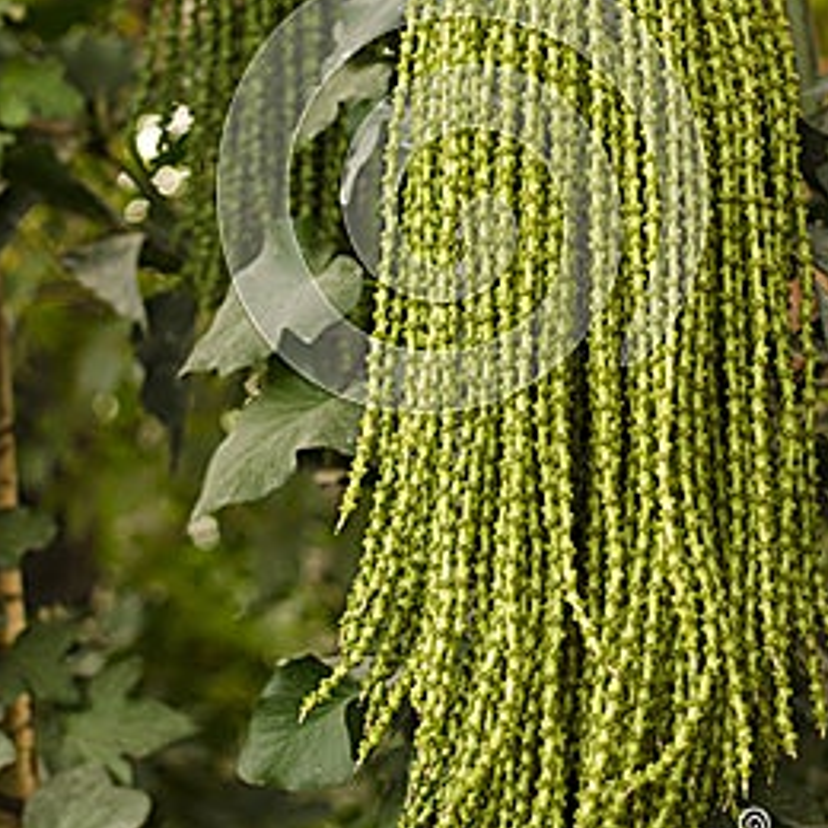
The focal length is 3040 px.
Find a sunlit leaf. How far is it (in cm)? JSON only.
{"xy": [275, 444], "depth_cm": 179.8}
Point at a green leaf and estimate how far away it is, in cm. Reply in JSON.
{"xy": [275, 307], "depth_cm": 184.0}
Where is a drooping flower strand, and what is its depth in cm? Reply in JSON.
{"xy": [632, 437], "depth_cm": 157.9}
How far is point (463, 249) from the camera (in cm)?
159.7
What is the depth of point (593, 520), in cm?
158.1
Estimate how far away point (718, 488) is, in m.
1.607
